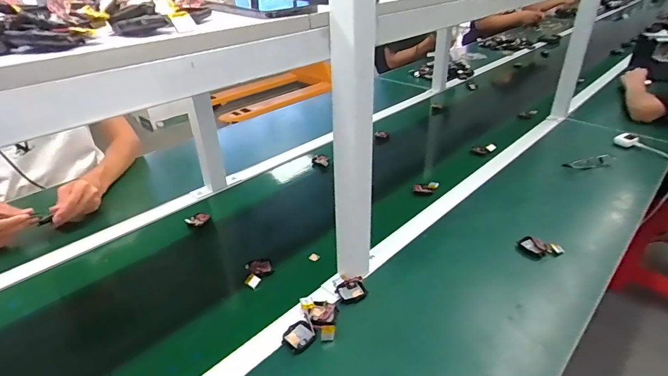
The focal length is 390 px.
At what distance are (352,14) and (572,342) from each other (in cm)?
51.7

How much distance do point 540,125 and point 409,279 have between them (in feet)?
2.601

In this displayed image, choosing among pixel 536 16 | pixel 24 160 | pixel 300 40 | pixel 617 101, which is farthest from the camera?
pixel 536 16

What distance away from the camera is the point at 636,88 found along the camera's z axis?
1.156m

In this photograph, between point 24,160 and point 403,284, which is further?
point 24,160

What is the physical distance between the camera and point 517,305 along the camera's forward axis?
1.955 ft

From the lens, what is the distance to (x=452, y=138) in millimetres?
1401

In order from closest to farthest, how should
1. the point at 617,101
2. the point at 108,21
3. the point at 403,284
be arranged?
the point at 108,21 → the point at 403,284 → the point at 617,101

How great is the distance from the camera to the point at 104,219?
887mm

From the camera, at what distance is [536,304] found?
602mm

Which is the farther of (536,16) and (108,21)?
(536,16)

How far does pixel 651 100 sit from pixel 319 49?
1005 mm

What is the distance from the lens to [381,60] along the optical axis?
1892 mm

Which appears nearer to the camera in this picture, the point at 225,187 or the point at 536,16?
the point at 225,187

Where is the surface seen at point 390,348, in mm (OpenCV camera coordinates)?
(81, 228, 561)

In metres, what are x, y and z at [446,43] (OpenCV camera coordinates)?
(0.367, -0.472, 1.288)

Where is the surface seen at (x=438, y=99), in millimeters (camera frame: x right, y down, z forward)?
(372, -316, 1410)

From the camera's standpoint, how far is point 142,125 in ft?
8.669

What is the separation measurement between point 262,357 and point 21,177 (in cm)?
78.1

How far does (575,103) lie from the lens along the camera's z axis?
1716mm

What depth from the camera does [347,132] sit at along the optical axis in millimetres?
526

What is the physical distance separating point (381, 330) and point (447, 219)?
9.98 inches

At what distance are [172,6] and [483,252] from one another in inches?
23.24
